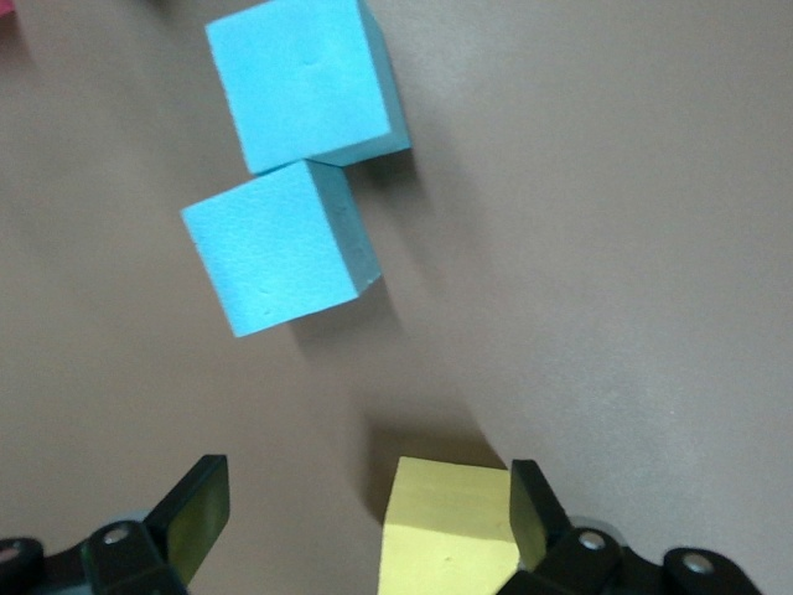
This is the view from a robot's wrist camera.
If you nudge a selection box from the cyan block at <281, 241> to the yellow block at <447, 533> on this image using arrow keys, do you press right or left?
Right.
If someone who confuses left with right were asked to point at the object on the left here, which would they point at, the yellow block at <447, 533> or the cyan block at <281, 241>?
The yellow block.
